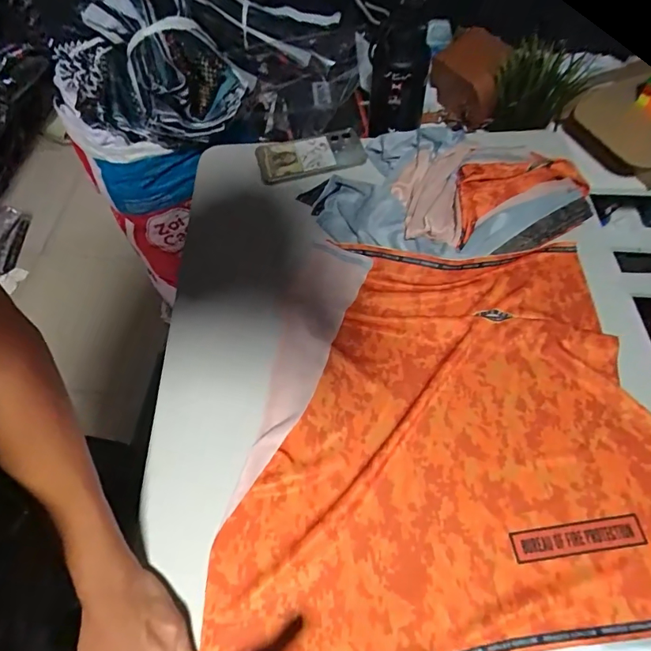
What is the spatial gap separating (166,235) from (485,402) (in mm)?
804

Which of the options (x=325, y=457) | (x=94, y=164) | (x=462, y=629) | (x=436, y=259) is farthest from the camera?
(x=94, y=164)

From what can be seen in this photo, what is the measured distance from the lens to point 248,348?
1.980 ft

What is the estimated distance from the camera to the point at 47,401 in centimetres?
32.6

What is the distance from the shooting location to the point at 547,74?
2.403 ft

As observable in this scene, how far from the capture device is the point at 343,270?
0.616 m

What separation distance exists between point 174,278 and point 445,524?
2.940 ft

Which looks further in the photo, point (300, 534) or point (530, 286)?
point (530, 286)

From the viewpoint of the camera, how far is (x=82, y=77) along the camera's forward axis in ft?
2.701

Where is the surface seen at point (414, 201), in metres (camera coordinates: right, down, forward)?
(0.120, -0.168, 0.607)

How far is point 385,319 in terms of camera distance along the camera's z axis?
56.0 cm

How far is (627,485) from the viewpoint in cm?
46.6

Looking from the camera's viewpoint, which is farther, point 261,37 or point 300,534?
point 261,37

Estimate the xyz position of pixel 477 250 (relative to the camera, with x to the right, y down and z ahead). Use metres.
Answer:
(0.193, -0.095, 0.571)

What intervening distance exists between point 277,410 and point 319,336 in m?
0.107

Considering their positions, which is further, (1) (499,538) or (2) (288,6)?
(2) (288,6)

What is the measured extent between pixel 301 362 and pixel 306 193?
0.906 feet

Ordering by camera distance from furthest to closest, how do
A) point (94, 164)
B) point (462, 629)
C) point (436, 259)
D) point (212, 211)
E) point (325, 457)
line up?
1. point (94, 164)
2. point (212, 211)
3. point (436, 259)
4. point (325, 457)
5. point (462, 629)

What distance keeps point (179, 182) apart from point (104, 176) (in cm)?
14.0

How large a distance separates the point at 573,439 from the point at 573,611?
0.163 meters

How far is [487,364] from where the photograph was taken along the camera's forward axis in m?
0.540

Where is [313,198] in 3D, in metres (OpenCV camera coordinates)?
(-0.019, -0.195, 0.693)

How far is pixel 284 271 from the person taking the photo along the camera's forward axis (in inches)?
25.61
